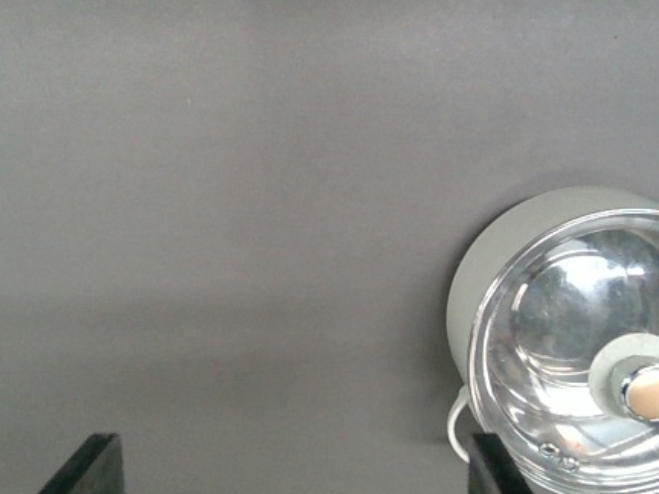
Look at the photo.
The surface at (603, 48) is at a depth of 54.1 centimeters.
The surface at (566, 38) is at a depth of 54.1 centimeters.
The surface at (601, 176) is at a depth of 56.5 centimeters.
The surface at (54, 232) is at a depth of 60.4 centimeters.
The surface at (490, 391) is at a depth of 48.7 centimeters.
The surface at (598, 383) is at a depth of 44.5 centimeters.
